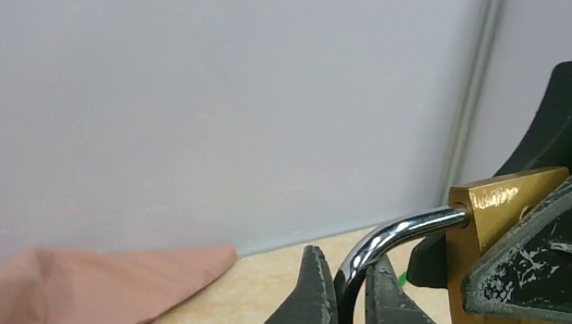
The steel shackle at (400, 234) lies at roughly 136 mm from the camera.
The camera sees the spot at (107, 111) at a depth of 583 mm.
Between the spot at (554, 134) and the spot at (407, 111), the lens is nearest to the spot at (554, 134).
